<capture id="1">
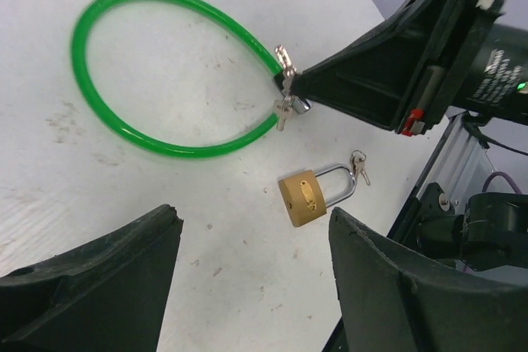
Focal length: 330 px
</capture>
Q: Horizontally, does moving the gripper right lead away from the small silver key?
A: No
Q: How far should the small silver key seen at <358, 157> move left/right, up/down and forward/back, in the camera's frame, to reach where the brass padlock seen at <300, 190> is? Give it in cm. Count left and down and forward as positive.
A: 9.1, 4.1, -8.1
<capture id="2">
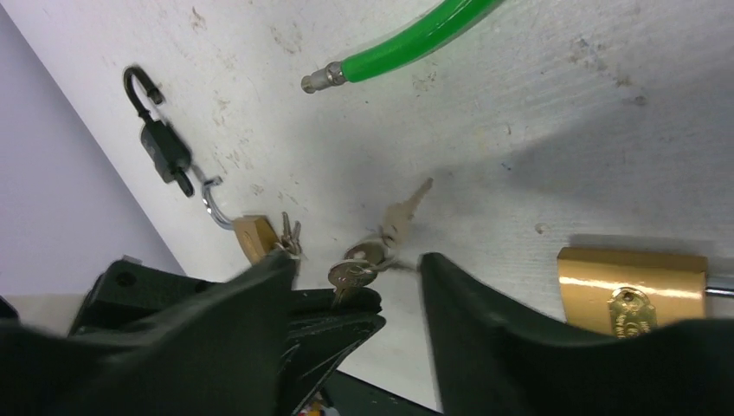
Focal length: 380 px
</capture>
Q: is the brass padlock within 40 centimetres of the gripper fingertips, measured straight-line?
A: Yes
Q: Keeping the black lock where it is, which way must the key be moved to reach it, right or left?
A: left
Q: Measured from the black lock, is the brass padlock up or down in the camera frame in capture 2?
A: down
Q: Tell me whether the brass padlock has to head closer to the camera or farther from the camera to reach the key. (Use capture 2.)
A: closer
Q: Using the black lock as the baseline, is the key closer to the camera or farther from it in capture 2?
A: closer
